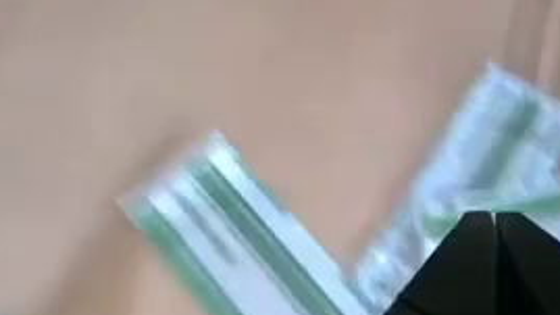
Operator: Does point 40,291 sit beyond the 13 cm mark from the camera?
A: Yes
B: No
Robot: A: Yes
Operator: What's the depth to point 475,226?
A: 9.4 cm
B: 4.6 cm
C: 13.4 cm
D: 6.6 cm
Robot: A: 9.4 cm
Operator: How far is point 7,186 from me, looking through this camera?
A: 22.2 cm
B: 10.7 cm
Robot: A: 22.2 cm
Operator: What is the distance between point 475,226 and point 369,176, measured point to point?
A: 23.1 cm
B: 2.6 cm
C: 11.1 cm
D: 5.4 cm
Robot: C: 11.1 cm
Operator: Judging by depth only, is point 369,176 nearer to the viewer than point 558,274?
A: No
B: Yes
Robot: A: No
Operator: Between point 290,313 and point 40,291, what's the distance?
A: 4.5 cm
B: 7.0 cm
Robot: B: 7.0 cm
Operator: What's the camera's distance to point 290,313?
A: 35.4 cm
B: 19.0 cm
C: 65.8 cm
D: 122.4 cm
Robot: B: 19.0 cm
